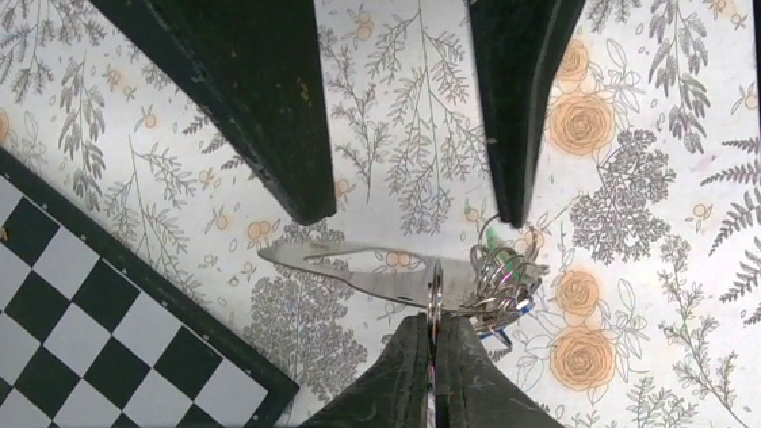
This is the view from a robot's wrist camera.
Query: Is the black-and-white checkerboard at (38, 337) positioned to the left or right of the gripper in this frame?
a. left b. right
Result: a
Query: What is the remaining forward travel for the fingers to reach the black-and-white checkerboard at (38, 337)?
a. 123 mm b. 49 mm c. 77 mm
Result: a
